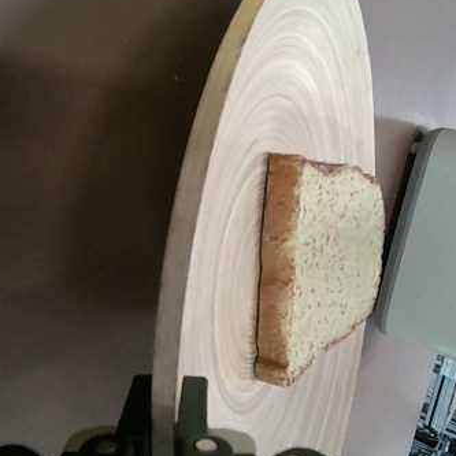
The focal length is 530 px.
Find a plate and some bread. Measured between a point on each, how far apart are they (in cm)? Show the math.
Plate: at (293, 73), depth ≈ 23.3 cm
Bread: at (327, 263), depth ≈ 26.5 cm
Offset across the image ≈ 8.9 cm
Depth offset = 26.5 - 23.3 = 3.2 cm
Total distance = sqrt(offset across the image^2 + depth offset^2) = sqrt(8.9^2 + 3.2^2) = 9.5 cm
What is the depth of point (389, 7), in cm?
42.6
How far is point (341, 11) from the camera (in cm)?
25.2
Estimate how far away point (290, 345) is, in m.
0.24
